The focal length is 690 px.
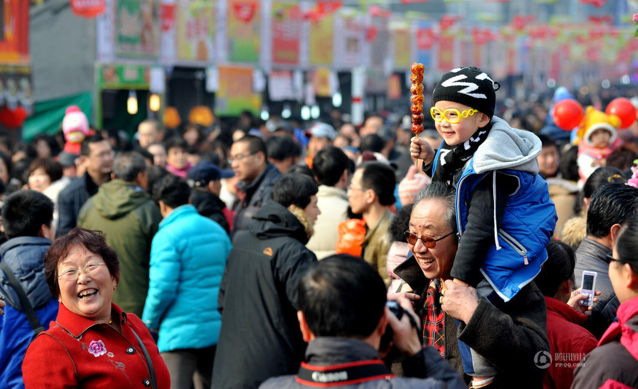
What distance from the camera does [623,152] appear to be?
21.4 ft

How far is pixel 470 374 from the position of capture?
2789 mm

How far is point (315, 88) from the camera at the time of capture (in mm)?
22797

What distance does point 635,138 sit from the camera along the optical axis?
39.2ft

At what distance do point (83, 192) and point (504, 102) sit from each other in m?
34.6

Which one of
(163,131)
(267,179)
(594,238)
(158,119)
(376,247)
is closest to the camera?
(594,238)

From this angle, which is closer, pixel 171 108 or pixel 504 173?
pixel 504 173

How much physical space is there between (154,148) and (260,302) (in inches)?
218

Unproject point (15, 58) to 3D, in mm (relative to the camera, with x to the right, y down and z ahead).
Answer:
(-6162, -2756, 14008)

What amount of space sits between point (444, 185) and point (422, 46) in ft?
89.2

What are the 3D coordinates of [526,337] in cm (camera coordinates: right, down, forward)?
(80, 55, 265)

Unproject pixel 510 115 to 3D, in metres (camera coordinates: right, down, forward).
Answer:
(5.22, -2.16, 18.77)

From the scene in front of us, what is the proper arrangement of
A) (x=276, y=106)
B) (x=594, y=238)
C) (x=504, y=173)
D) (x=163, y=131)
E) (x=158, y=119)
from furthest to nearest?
(x=276, y=106), (x=158, y=119), (x=163, y=131), (x=594, y=238), (x=504, y=173)

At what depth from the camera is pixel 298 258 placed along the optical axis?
430 cm

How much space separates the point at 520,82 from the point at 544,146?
41155mm

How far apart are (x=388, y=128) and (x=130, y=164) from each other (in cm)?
1109

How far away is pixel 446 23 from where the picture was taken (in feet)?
96.1

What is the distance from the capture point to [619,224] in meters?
3.52

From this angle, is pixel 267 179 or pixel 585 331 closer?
pixel 585 331

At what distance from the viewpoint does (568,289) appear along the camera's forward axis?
11.3ft

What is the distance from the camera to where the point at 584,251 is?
3.78 m

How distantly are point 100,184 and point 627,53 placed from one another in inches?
2205

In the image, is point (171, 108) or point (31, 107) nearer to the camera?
point (31, 107)
